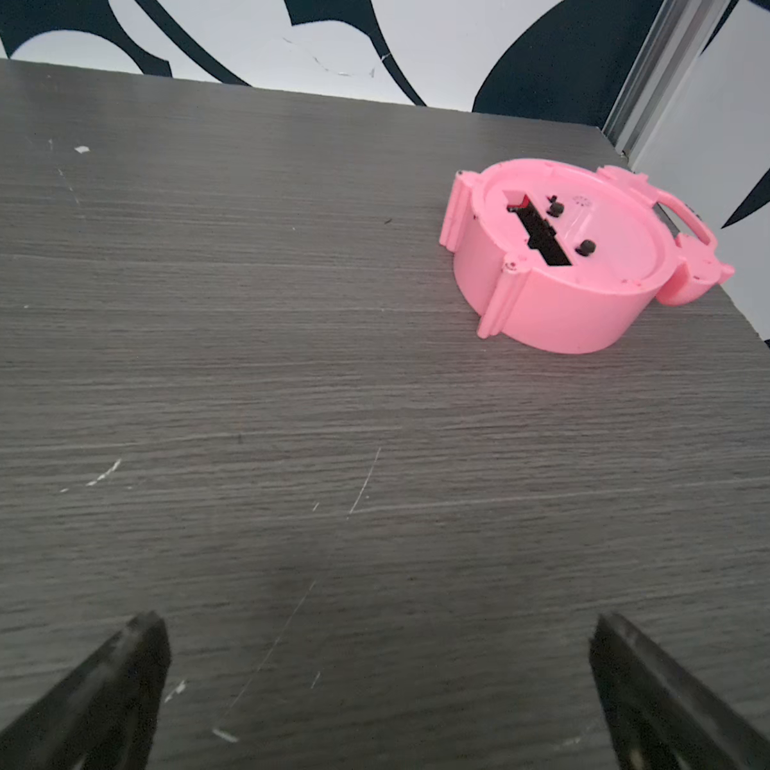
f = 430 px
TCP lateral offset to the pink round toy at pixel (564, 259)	right 7.2 cm
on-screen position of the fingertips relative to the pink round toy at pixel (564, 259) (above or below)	below
